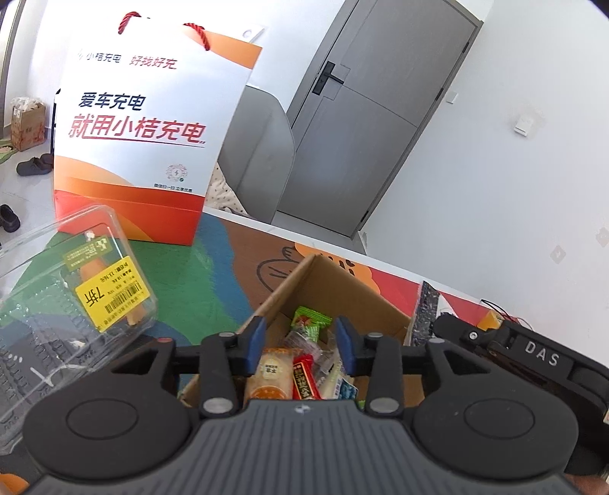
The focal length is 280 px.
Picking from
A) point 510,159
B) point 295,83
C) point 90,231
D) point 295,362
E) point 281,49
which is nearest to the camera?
point 90,231

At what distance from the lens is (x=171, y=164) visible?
277mm

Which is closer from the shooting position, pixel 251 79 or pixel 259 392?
pixel 259 392

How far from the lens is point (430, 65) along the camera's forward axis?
1.413 m

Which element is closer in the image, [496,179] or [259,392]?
[259,392]

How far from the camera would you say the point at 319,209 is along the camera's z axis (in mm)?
2073

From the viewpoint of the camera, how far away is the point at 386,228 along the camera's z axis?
1841 millimetres

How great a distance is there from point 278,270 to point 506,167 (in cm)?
118.1

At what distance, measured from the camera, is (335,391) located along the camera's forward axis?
0.759 ft

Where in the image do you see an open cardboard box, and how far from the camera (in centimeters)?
[335,277], 28.8 centimeters

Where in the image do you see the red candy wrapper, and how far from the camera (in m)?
(303, 376), 0.224 m

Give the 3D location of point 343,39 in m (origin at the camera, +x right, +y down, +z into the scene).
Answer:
(0.254, -1.300, 1.325)

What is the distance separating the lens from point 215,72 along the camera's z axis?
226mm

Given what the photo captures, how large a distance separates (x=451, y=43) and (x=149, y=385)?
2.171 metres

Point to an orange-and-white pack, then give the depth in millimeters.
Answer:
[268, 374], 201 millimeters

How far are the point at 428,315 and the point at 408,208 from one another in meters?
1.619

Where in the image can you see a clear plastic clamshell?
(72, 293)

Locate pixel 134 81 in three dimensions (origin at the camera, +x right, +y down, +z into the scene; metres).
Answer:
(-0.159, -0.167, 0.199)

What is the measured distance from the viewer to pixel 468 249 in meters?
1.114

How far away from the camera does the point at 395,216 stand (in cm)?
178.1

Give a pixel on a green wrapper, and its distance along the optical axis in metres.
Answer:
(309, 321), 0.300 metres

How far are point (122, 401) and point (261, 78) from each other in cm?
180.3
